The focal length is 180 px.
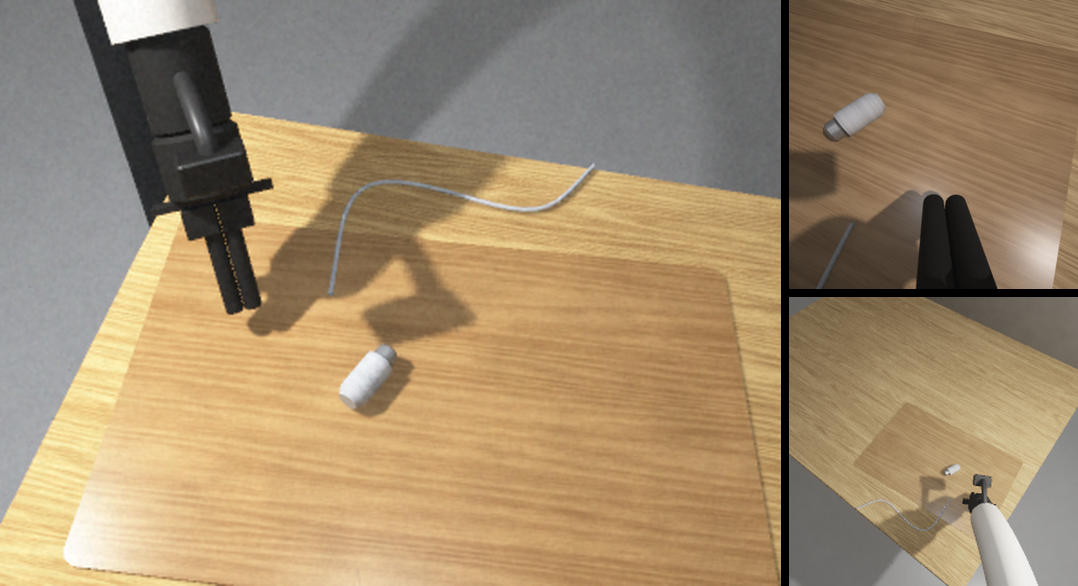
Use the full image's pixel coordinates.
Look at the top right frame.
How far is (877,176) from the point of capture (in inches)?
6.13

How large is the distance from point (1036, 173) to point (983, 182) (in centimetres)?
4.4

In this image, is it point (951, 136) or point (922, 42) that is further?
point (922, 42)

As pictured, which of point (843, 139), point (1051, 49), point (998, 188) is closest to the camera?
point (998, 188)

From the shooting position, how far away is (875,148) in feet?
0.544

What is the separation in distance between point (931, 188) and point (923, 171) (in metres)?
0.016

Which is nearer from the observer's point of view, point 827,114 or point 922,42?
point 827,114

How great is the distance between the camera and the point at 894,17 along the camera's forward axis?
0.236m

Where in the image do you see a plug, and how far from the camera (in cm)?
[854, 116], 15.4 cm

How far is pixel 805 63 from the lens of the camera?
21.3 cm

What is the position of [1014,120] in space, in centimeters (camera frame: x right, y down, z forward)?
(7.5, -2.2, 17.0)

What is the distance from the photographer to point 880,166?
0.159m

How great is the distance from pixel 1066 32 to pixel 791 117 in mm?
318

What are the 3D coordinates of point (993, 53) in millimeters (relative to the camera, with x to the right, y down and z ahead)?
(67, -101, 203)

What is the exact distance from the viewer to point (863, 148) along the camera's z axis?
0.166 meters

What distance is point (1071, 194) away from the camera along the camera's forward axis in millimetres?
145

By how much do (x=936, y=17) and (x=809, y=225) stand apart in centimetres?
26.7

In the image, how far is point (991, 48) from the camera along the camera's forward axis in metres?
0.206
